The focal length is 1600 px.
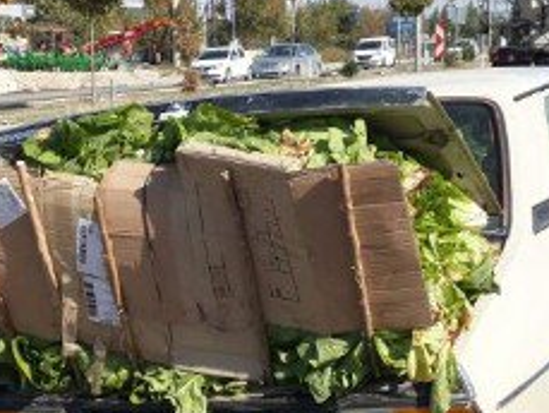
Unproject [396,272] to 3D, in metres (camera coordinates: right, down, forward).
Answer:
(0.32, 0.18, 4.28)

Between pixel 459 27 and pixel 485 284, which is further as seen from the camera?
pixel 459 27

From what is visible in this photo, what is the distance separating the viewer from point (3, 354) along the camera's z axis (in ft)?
16.0

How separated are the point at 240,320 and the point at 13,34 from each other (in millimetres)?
75212

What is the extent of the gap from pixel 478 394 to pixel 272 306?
2.03 feet

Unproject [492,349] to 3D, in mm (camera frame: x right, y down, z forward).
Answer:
(608, 399, 4509)

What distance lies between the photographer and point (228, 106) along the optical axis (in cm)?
514

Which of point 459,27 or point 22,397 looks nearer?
point 22,397

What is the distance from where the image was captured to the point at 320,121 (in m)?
4.97

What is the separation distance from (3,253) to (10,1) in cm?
7192

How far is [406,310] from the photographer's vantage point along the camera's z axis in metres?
4.30

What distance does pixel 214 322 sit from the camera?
458cm

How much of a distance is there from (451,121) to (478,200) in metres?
0.26

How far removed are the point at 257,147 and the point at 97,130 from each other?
65cm

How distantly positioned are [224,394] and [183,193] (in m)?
0.59

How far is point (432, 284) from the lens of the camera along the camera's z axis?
441 centimetres

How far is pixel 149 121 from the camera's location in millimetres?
5058

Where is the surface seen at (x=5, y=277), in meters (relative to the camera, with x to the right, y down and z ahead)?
(-0.81, 0.21, 4.81)

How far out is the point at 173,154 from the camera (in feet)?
15.4

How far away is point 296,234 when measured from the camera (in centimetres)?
437

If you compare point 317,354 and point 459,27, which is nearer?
point 317,354
